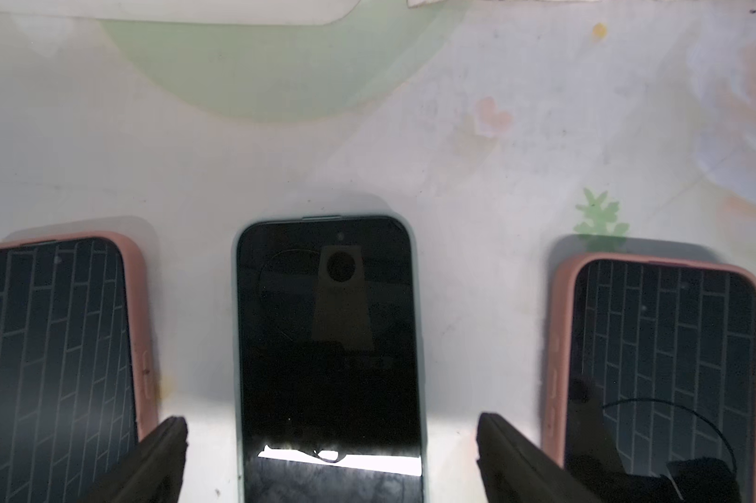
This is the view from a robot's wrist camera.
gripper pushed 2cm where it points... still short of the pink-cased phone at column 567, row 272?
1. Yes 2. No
1
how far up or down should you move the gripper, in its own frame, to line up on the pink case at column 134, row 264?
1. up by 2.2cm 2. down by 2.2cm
1
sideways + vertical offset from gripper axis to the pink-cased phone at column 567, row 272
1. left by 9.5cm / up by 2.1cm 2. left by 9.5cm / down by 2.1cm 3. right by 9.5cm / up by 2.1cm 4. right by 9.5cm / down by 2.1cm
3
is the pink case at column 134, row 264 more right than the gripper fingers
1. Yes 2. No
2
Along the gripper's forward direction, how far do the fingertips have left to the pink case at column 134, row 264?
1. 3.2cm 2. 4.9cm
2
